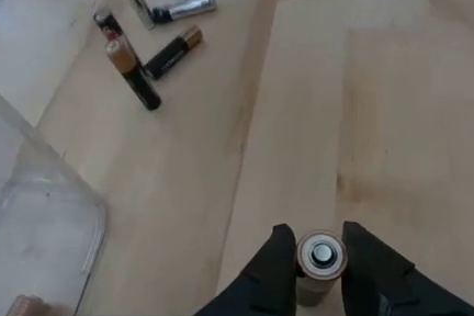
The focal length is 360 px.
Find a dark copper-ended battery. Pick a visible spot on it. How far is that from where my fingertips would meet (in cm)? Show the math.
Where the fingertips would meet: at (306, 243), depth ≈ 11.0 cm
Dark copper-ended battery: at (121, 55), depth ≈ 17.3 cm
Forward = object depth - fingertip depth = 17.3 - 11.0 = 6.3 cm
Right of the fingertips ≈ -8.5 cm
Down from the fingertips ≈ -8.1 cm
Straight-line distance = sqrt(forward^2 + right^2 + down^2) = sqrt(6.3^2 + (-8.5)^2 + (-8.1)^2) = 13.3 cm
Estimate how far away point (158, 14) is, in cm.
23.9
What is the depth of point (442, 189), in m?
0.149
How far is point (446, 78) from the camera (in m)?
0.176
